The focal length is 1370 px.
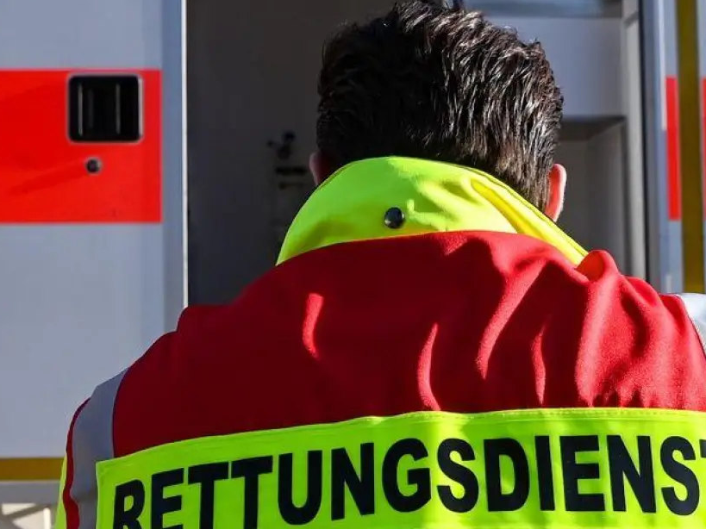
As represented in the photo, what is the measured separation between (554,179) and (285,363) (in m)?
0.47

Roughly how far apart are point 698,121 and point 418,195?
6.92 feet

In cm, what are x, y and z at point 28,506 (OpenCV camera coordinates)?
(-74, 55, 313)

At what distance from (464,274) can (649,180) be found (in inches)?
83.3

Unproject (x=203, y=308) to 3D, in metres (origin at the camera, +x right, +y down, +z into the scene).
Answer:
(-0.14, 0.04, 1.29)

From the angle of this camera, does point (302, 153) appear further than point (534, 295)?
Yes

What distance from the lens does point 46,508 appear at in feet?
10.3

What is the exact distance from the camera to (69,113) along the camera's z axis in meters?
3.01

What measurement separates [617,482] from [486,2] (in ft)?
8.64

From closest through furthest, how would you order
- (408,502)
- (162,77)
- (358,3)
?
(408,502) < (162,77) < (358,3)

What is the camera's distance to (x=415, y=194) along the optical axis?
4.03ft

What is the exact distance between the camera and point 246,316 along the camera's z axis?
1.21 metres

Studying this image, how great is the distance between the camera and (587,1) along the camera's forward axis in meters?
3.49

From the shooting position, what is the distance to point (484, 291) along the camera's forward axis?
1.17 m

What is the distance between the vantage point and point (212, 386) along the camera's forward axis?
3.87 feet

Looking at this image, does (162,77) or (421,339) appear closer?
(421,339)

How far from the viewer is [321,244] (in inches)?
49.3

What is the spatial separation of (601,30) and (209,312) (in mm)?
2410

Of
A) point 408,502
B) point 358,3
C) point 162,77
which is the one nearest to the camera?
point 408,502

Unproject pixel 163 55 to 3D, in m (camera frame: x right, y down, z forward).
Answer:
(-0.42, -0.46, 3.02)

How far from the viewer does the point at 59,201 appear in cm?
300

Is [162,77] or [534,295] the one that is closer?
[534,295]

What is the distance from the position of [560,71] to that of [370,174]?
90.9 inches
